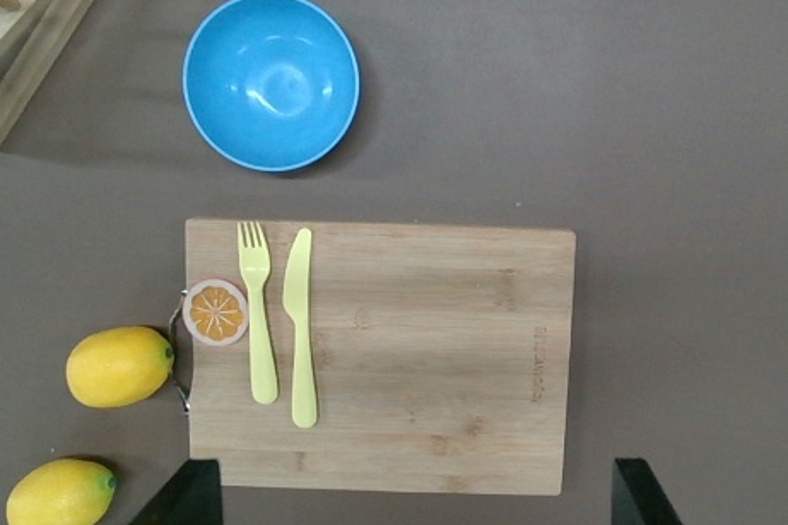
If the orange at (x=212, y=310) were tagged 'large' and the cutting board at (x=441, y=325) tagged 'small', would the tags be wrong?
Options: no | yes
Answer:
yes
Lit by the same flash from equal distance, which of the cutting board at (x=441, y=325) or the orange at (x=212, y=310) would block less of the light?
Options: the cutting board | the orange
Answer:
the orange
